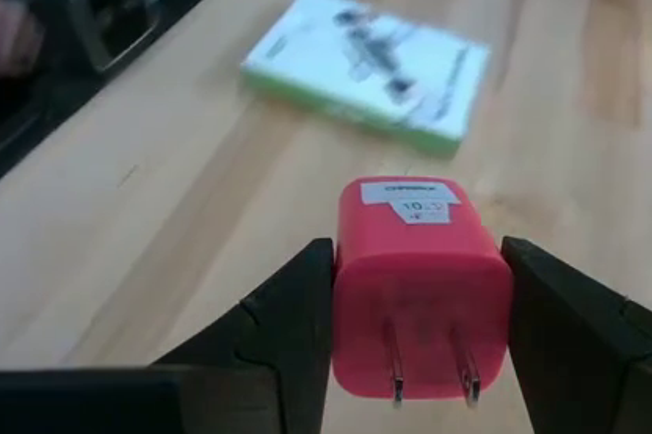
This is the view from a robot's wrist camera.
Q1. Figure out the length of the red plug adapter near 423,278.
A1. 1.8in

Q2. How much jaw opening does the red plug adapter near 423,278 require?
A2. 1.2in

